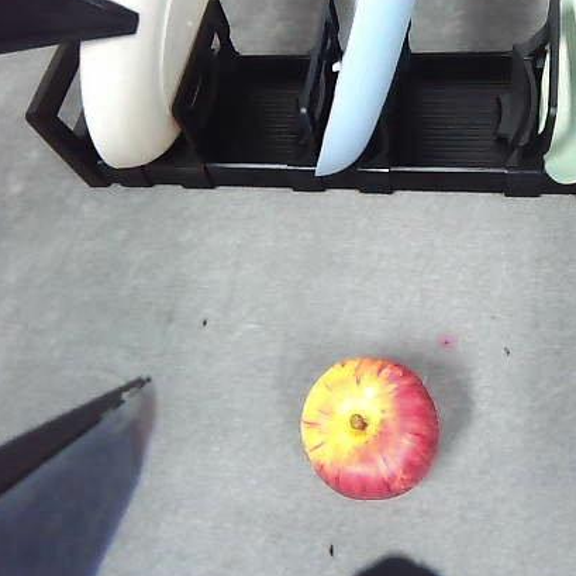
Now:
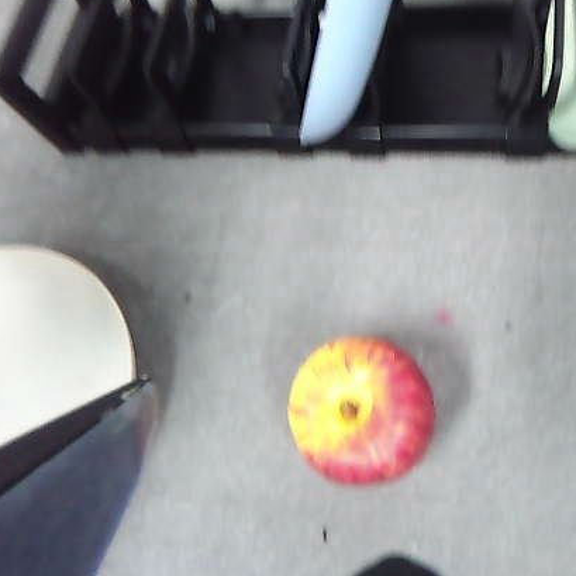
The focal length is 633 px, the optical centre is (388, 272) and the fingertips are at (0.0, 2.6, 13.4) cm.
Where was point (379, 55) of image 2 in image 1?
[389, 98]
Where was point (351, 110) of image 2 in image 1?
[364, 144]
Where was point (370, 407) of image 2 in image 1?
[378, 420]
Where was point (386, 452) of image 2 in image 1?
[393, 463]
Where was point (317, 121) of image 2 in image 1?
[332, 156]
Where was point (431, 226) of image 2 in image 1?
[435, 257]
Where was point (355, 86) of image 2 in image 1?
[368, 124]
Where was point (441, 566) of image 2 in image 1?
out of view
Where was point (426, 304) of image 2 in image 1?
[429, 330]
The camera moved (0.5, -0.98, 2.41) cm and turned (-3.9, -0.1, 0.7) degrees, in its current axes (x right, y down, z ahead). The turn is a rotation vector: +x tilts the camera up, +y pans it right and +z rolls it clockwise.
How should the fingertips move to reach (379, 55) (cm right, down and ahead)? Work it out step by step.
In image 1: (389, 98)
Lens distortion: small
With the camera's turn undone = (389, 98) rotated by (3.9, 0.1, -0.7) degrees = (388, 51)
Parallax in x = 388 - 379 = 9 px, too small to triangulate
Depth ≈ 35.6 cm
Right of the camera = (x - centre x) · depth / focal length = (379 - 388) · 35.6 / 633 = -0.5 cm
Down from the camera = (y - centre y) · depth / focal length = (55 - 272) · 35.6 / 633 = -12.2 cm
From the fingertips = (right, down, depth) - fingertips = (-0.5, -12.2, 35.6) - (0.0, 2.6, 13.4) = (-0.5, -14.8, 22.2) cm
Is that point where the fingertips would close? no
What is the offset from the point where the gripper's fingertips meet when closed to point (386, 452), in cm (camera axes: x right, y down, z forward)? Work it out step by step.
In image 1: (393, 463)
Lens distortion: small
With the camera's turn undone = (393, 463) rotated by (3.9, 0.1, -0.7) degrees = (396, 417)
Parallax in y = 417 - 452 = -35 px
Pixels from centre = 417 - 272 = 145 px
Depth = (focal length · move down - pixels from centre · move ahead) / parallax = (633 · (-0.98) - 145 · 2.41) / (-35) = (-620.34 - 349.45) / (-35) = -969.79 / (-35) = 27.7 cm
Right of the camera = (x - centre x) · depth / focal length = (386 - 388) · 27.7 / 633 = -0.1 cm
Down from the camera = (y - centre y) · depth / focal length = (452 - 272) · 27.7 / 633 = 7.9 cm
From the fingertips = (right, down, depth) - fingertips = (-0.1, 7.9, 27.7) - (0.0, 2.6, 13.4) = (-0.1, 5.3, 14.3) cm
Is that point where the fingertips would close? no
